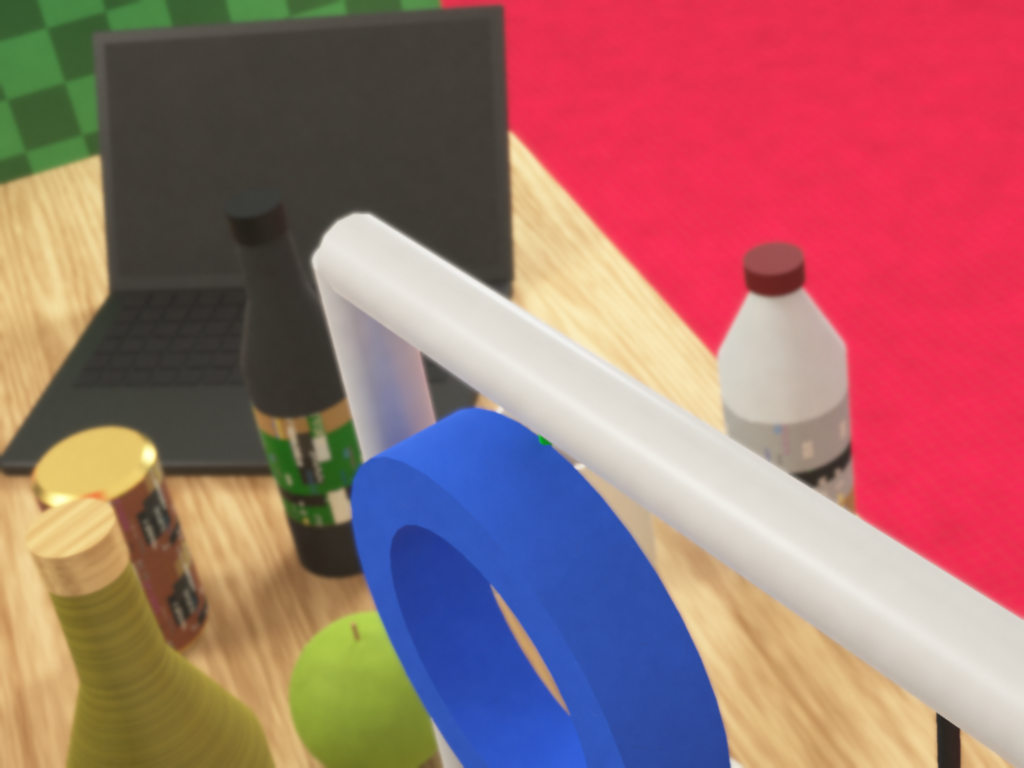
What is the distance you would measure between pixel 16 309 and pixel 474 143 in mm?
376

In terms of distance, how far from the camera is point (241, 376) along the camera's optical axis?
1.17 m

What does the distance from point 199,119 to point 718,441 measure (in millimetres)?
1001

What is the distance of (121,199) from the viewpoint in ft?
4.19

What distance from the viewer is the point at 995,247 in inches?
96.08

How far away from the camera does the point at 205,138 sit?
125.7 cm

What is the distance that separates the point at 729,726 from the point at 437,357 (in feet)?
1.78

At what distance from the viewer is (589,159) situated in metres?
2.83

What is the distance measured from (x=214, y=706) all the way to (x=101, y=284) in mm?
750

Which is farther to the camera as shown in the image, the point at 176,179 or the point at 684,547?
the point at 176,179

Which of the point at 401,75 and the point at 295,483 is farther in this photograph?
the point at 401,75

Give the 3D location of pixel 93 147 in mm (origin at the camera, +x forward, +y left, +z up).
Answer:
(1499, 358, 202)

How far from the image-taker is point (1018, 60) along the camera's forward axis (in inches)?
113.30

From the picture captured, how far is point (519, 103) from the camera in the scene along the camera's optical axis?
3037mm

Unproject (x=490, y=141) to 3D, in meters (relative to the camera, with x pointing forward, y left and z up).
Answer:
(1.206, 0.015, 0.167)

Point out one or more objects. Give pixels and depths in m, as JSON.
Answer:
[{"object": "bottle", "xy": [296, 387], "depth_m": 0.924}]

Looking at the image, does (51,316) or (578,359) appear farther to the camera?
(51,316)

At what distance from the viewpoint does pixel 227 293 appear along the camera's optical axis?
4.120ft
